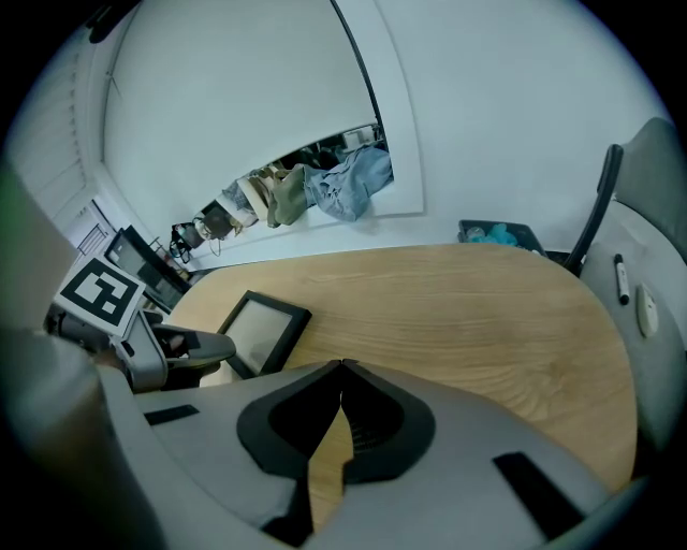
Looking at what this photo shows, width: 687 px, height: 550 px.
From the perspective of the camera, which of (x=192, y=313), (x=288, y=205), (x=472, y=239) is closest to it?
(x=192, y=313)

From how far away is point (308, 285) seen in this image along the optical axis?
0.817 feet

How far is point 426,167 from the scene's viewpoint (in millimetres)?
443

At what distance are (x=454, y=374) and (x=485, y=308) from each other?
7.8cm

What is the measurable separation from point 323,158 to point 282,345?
1.176m

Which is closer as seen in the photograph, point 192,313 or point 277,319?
point 277,319

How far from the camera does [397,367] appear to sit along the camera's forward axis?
13.6cm

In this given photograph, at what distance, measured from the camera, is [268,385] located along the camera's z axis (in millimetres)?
70

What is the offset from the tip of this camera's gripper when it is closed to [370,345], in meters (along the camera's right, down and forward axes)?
(0.035, 0.015, 0.053)

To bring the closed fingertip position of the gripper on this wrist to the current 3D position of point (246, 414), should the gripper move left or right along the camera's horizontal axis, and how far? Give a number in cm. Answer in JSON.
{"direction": "left", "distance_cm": 2.9}

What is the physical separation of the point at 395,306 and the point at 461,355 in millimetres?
84

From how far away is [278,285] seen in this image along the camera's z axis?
274 mm

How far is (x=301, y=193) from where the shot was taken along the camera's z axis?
2.085 feet

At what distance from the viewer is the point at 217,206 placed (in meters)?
0.944

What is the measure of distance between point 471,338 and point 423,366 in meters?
0.055

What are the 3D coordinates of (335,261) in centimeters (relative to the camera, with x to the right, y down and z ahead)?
(-1.4, -2.8, 26.5)

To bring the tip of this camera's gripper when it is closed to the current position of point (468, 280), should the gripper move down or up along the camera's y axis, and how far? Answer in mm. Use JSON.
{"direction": "up", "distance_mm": 50}

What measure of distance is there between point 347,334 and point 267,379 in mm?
109

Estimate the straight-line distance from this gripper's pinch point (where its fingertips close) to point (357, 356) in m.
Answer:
0.060

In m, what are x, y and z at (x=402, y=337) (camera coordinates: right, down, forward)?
(0.058, 0.059, 0.154)

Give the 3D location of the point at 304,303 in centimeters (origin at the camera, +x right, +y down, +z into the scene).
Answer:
(-5.6, 3.5, 22.7)

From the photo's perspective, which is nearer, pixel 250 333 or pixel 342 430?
pixel 342 430

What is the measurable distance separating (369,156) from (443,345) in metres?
0.738

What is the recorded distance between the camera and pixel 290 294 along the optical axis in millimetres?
248

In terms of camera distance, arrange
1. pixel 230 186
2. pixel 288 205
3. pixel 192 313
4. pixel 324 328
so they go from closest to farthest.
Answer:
pixel 324 328 < pixel 192 313 < pixel 288 205 < pixel 230 186

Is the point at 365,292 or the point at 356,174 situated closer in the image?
the point at 365,292

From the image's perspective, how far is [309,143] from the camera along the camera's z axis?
24.55 inches
